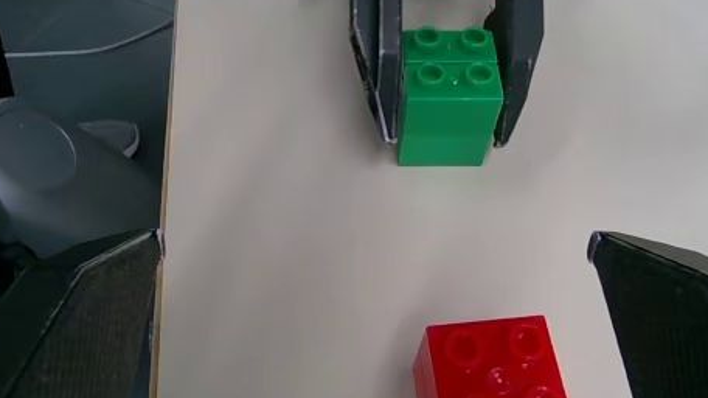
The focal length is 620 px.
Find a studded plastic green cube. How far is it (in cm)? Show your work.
Position in the image: (452, 90)
Opposite edges: (449, 165), (453, 31)
Size in the image = √((453 − 449)² + (165 − 31)²) = 134 px
Real size ≈ 4.5 cm
Depth = focal length × real size ÷ size in the image = 620 × 4.5 ÷ 134 = 20.8 cm
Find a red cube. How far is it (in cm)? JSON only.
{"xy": [491, 394], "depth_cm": 14.3}
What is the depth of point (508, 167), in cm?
22.2
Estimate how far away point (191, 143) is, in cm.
22.6
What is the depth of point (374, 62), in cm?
20.7
